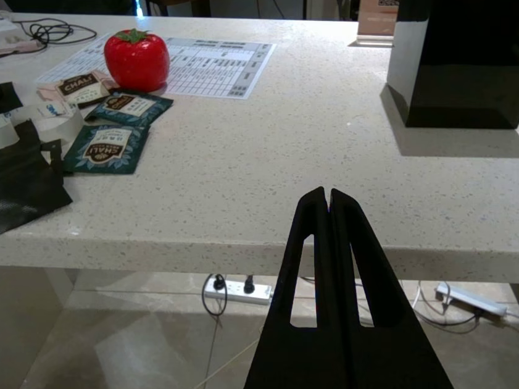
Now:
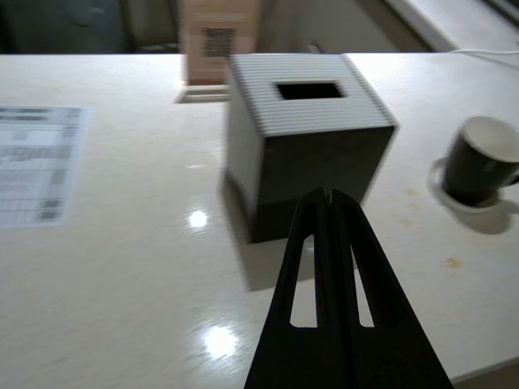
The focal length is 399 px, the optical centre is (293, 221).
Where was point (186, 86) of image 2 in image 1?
[358, 36]
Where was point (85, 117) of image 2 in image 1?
[272, 48]
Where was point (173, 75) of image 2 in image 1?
[348, 31]
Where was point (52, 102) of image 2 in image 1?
[249, 40]
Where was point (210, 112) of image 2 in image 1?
[377, 52]
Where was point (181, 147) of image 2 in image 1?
[350, 70]
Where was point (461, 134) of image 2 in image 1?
out of view
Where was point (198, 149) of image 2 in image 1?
[364, 71]
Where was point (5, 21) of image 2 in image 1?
hidden
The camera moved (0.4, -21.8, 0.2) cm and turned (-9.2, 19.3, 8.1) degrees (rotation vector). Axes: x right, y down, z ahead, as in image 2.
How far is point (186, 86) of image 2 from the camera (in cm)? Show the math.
Same point in image 1: (358, 36)
Lens distortion: small
Corrected for the turn = (358, 36) rotated by (9.2, -19.3, -8.1) degrees = (187, -51)
Shift in y = -51 - 86 = -137 px
Pixels from centre = -51 - 221 = -272 px
Depth = (focal length * move down - pixels from centre * move ahead) / shift = (399 * (-21.8) - (-272) * 0.2) / (-137) = (-8698.2 - (-54.4)) / (-137) = -8643.8 / (-137) = 63.1 cm
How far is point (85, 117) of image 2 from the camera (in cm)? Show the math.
Same point in image 1: (272, 48)
Lens distortion: small
Corrected for the turn = (272, 48) rotated by (9.2, -19.3, -8.1) degrees = (85, -40)
Shift in y = -40 - 117 = -157 px
Pixels from centre = -40 - 221 = -261 px
Depth = (focal length * move down - pixels from centre * move ahead) / shift = (399 * (-21.8) - (-261) * 0.2) / (-157) = (-8698.2 - (-52.2)) / (-157) = -8646 / (-157) = 55.1 cm
